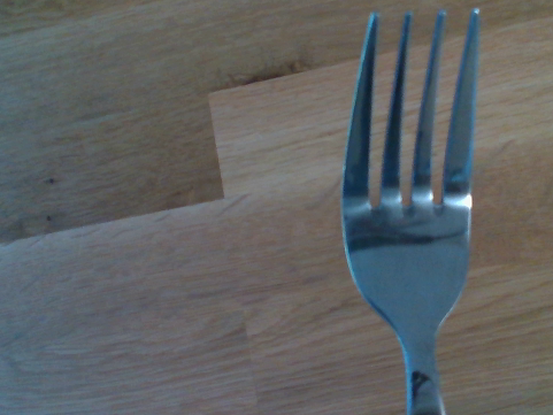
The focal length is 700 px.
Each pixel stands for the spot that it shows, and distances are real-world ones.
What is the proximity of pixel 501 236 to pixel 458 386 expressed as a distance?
65mm

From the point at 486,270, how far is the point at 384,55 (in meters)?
0.102

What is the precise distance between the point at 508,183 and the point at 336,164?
7.2 cm

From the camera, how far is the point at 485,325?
0.966 feet

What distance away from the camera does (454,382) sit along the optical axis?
0.964 feet

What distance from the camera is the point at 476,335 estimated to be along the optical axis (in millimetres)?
295

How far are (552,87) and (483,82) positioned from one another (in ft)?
0.092

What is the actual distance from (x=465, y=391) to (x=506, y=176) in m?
0.091

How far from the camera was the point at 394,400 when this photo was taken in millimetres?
294

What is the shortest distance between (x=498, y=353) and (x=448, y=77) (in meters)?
0.118

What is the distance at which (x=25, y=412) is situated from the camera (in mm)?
313

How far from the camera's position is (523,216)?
296mm

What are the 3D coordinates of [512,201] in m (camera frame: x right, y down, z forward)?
(0.099, -0.003, 0.297)

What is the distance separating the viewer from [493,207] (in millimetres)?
298

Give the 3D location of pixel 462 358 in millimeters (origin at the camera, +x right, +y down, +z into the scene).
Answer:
(76, 62, 294)

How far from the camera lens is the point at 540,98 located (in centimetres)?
30.0

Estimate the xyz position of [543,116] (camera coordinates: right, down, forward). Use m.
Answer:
(0.113, -0.039, 0.299)

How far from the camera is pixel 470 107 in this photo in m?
0.302
